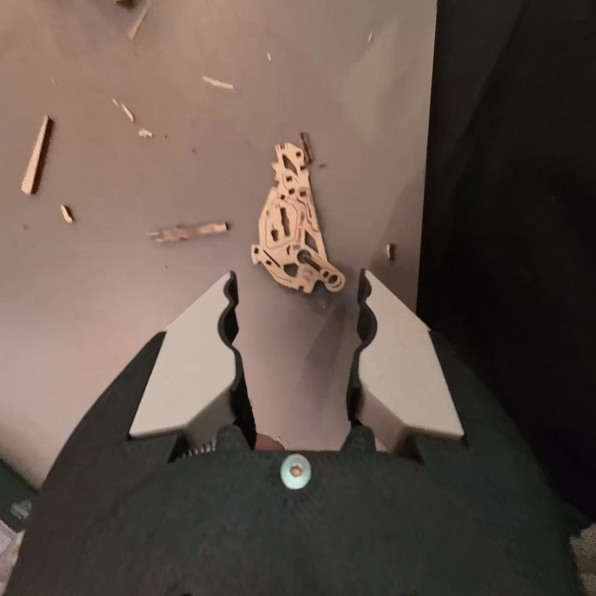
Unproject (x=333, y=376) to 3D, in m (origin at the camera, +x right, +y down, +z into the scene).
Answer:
(0.025, 0.056, 0.178)

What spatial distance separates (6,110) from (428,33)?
27.9cm

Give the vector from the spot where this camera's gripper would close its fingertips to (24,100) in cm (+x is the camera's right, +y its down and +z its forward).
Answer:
(-18.5, -11.8, 1.7)

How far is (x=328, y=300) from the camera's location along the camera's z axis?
17.2 cm

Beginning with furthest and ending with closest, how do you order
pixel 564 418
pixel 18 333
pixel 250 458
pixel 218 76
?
pixel 18 333 → pixel 218 76 → pixel 564 418 → pixel 250 458

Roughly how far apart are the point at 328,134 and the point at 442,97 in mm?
72

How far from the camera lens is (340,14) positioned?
152 millimetres

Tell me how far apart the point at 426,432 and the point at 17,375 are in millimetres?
282

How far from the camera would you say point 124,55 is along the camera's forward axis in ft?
0.53

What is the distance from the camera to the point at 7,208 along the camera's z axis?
17.8 cm

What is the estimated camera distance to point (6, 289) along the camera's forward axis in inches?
7.29

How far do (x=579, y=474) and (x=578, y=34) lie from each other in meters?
0.23

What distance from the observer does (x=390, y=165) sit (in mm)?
160

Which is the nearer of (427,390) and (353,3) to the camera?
(427,390)

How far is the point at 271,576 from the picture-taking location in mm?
38

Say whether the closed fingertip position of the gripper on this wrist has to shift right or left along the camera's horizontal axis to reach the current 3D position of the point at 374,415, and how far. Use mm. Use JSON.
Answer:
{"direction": "right", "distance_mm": 20}

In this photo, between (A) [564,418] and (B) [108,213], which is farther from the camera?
(B) [108,213]

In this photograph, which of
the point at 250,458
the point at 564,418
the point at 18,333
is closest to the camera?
the point at 250,458

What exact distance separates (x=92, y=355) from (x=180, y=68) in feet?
0.68

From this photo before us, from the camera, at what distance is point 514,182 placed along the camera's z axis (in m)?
0.13

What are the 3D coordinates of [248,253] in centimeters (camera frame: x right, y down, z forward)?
(-3.4, -3.0, 17.2)

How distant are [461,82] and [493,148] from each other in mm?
50

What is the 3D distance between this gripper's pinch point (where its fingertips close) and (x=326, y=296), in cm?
3.2

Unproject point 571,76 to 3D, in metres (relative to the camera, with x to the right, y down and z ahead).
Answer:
(0.125, -0.102, 0.115)

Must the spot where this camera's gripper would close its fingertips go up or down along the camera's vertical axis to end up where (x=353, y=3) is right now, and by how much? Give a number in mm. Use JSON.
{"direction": "up", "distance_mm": 162}

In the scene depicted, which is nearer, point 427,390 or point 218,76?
point 427,390

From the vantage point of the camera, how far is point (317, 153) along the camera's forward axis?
162 mm
